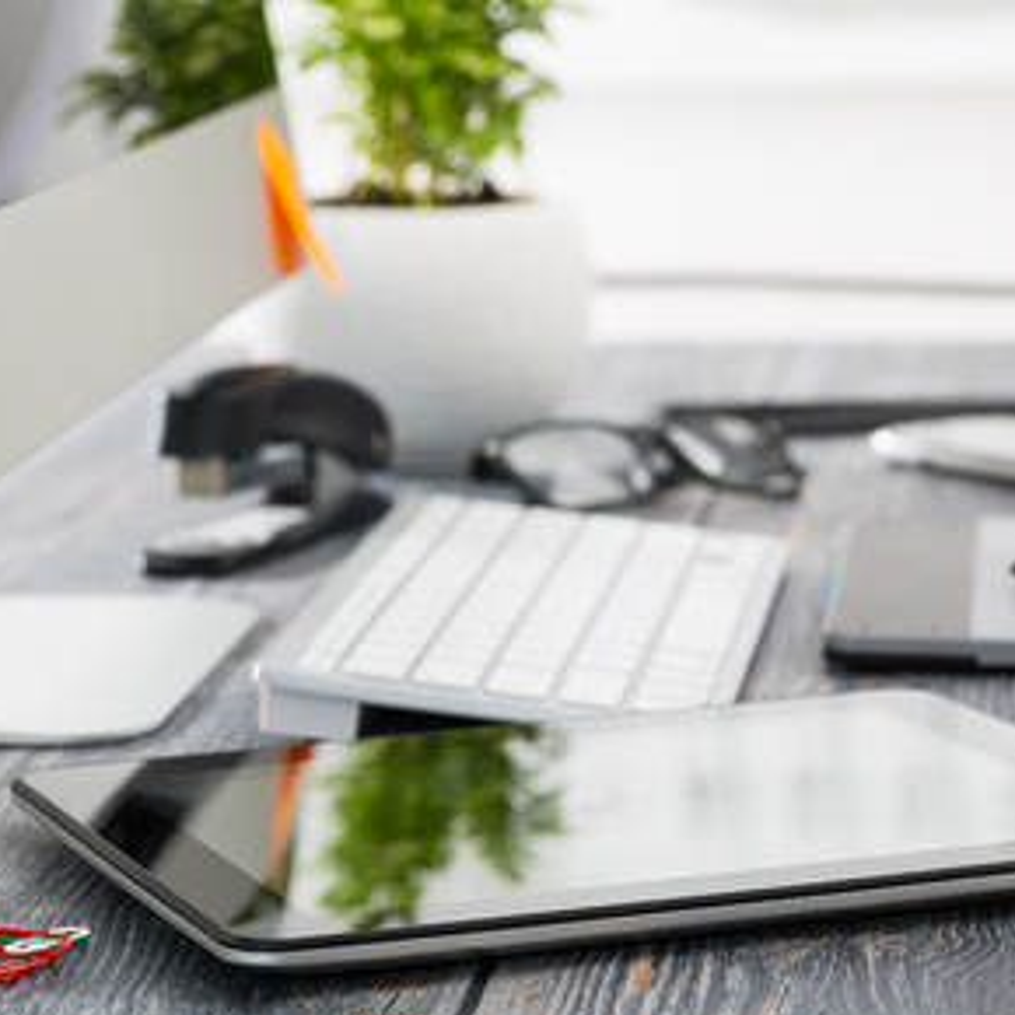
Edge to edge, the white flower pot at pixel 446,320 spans 0.118 m.
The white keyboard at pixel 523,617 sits 0.734 m from the camera.
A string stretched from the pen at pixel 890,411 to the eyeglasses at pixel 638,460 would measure 0.147 m.
